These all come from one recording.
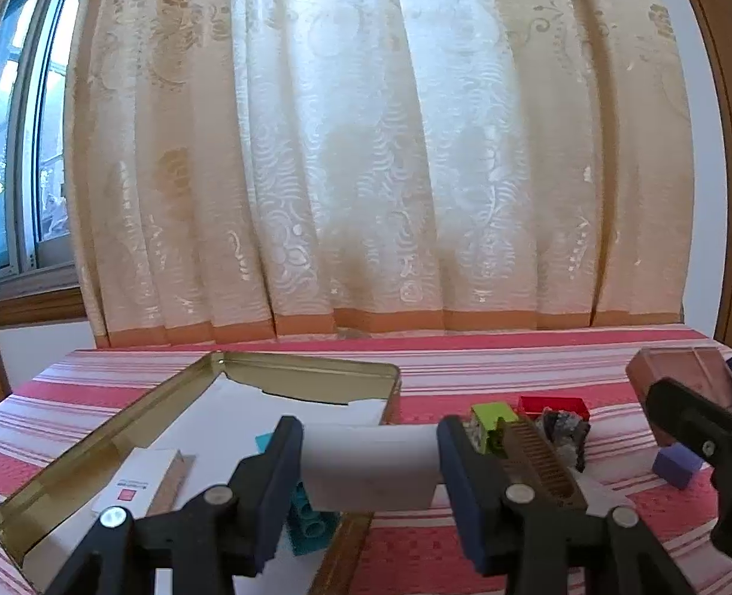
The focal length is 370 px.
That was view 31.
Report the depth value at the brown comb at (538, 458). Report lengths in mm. About 190 millimeters from the camera.
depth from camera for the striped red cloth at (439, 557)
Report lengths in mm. Approximately 165 millimeters.
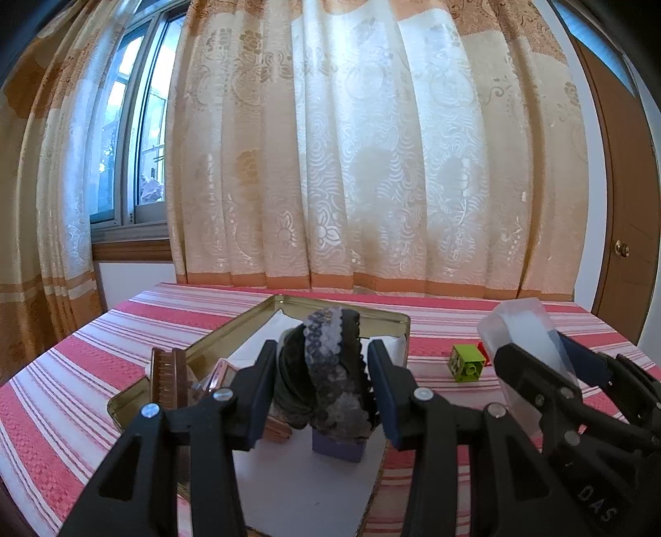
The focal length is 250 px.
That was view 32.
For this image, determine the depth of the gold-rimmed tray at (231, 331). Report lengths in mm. About 283 millimeters from the camera.
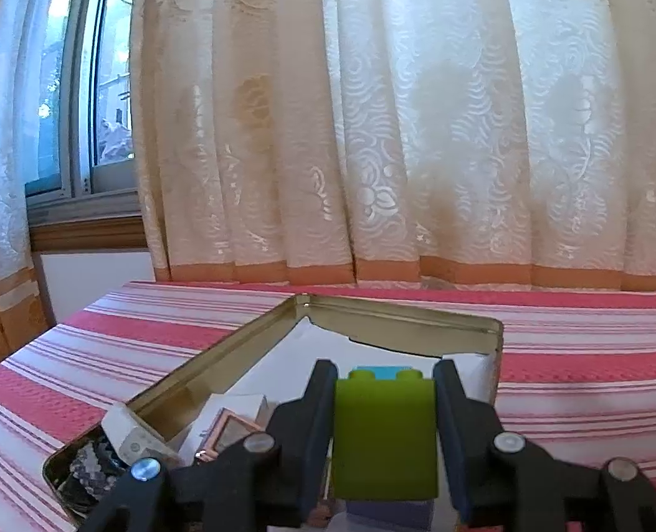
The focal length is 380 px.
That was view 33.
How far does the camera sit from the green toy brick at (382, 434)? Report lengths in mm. Close to 100 millimeters.
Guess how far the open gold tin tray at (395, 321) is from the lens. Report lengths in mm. Depth: 336 millimeters.
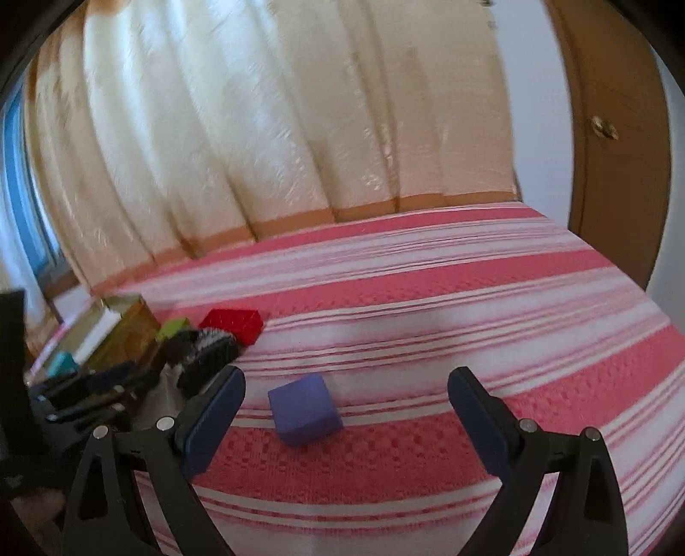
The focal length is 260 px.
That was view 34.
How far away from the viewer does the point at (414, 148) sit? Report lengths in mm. 364 millimeters.
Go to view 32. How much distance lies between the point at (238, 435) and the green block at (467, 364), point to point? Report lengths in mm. Straight line: 266 millimeters.
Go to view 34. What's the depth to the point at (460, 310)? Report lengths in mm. Somewhere near 221 millimeters.
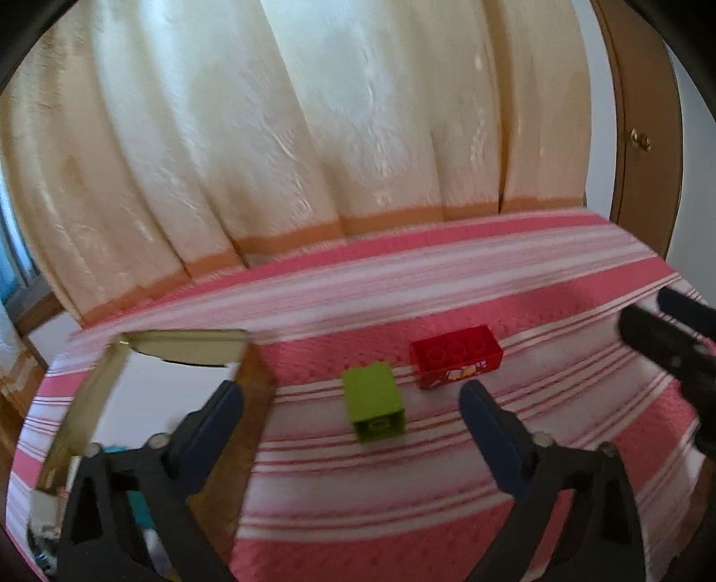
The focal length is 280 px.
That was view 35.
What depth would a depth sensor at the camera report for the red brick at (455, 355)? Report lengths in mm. I'd estimate 176 millimeters.
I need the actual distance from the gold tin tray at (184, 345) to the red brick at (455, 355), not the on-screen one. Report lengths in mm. About 231 millimeters apart.
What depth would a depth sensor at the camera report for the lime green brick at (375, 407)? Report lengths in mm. Approximately 148 millimeters.
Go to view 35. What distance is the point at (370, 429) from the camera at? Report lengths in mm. The depth is 154 millimeters.
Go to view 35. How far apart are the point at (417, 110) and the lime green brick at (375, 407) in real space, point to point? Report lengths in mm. They're about 339 millimeters apart.
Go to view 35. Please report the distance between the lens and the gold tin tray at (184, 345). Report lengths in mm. Around 218 millimeters.
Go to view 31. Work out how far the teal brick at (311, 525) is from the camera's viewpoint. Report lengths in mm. Roughly 168 millimeters.
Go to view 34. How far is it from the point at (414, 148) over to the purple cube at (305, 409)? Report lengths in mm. I'd say 396 millimeters.
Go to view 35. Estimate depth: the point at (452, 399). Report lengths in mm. Roughly 171 millimeters.
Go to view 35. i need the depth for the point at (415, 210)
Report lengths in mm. Around 373 millimeters.
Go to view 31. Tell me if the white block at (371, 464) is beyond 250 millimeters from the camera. nope
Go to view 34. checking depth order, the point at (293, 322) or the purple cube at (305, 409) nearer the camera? The closer one is the purple cube at (305, 409).
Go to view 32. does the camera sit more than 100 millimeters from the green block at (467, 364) yep
